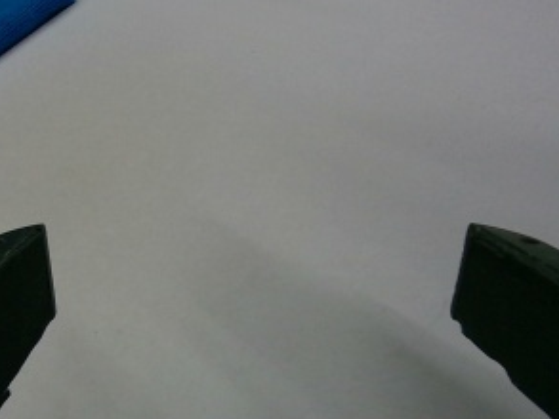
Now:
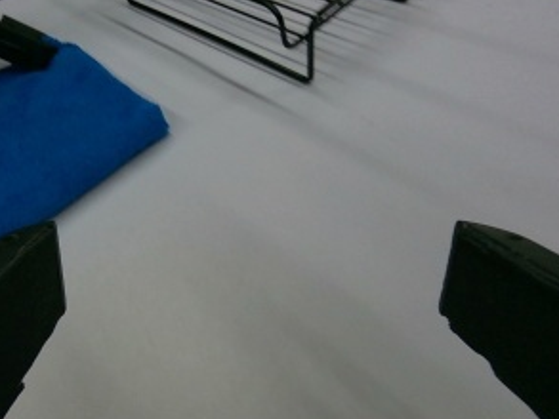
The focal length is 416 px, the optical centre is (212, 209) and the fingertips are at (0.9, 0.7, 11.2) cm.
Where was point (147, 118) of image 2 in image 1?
out of view
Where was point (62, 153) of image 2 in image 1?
out of view
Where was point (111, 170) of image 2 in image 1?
[31, 27]
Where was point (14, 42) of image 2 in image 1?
out of view
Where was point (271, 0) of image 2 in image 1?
out of view
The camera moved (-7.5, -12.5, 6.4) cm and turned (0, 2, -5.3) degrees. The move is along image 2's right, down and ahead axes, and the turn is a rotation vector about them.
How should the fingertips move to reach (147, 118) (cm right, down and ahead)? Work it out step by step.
Match in image 1: out of view, so can't triangulate
Depth ≈ 24.0 cm
Right of the camera = (x − centre x) × depth ÷ focal length = (147 − 212) × 24.0 ÷ 416 = -3.8 cm
Down from the camera = (y − centre y) × depth ÷ focal length = (118 − 209) × 24.0 ÷ 416 = -5.2 cm
From the fingertips = (right, down, depth) − fingertips = (-3.8, -5.2, 24.0) − (0.9, 0.7, 11.2) = (-4.7, -5.9, 12.8) cm
Is that point where the fingertips would close? no
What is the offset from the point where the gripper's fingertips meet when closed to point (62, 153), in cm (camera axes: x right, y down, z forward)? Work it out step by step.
Match in image 1: out of view, so can't triangulate
Depth ≈ 23.5 cm
Right of the camera = (x − centre x) × depth ÷ focal length = (62 − 212) × 23.5 ÷ 416 = -8.5 cm
Down from the camera = (y − centre y) × depth ÷ focal length = (153 − 209) × 23.5 ÷ 416 = -3.2 cm
From the fingertips = (right, down, depth) − fingertips = (-8.5, -3.2, 23.5) − (0.9, 0.7, 11.2) = (-9.4, -3.9, 12.3) cm
Is that point where the fingertips would close? no
